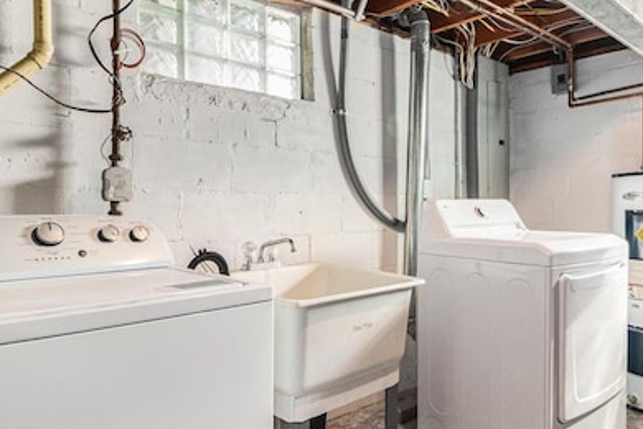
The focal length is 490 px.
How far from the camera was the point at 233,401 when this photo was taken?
1185mm

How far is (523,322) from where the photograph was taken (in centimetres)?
185

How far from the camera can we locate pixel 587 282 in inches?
73.0

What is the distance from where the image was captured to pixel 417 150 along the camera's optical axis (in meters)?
2.58

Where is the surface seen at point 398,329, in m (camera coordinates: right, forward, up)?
(0.28, 1.76, -0.41)

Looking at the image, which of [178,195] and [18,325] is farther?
[178,195]

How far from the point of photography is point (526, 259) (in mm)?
1831

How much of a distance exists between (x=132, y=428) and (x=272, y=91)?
172cm

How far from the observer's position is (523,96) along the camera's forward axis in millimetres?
3463

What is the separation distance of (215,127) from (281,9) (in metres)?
0.77

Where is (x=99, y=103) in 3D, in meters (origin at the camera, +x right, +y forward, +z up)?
(-0.80, 1.85, 0.41)

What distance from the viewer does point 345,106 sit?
2.56 meters

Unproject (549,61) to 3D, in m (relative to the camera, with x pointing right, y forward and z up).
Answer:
(1.60, 3.31, 1.06)

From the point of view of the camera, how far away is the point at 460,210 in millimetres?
2319

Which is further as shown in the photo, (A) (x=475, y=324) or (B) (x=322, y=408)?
(A) (x=475, y=324)

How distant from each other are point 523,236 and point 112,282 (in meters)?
1.81

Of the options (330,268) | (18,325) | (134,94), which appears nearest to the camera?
(18,325)

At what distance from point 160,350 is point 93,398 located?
0.15 metres

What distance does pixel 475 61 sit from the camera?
3231 millimetres

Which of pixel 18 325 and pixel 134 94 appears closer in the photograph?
pixel 18 325

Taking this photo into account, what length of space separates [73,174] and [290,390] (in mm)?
1063

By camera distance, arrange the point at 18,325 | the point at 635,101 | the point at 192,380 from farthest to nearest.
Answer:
1. the point at 635,101
2. the point at 192,380
3. the point at 18,325

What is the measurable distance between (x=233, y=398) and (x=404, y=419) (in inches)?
67.1
